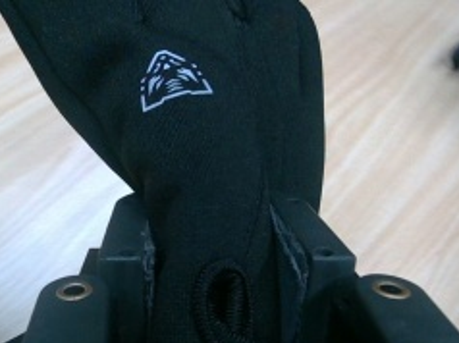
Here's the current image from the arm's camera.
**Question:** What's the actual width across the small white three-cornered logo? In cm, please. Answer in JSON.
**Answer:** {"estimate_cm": 1.5}

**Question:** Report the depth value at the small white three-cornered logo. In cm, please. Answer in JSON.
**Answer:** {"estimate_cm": 9.9}

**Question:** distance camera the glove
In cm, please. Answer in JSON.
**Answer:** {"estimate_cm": 9.5}

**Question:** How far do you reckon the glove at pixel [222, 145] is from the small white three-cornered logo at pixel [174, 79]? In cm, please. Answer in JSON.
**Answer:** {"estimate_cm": 2.0}

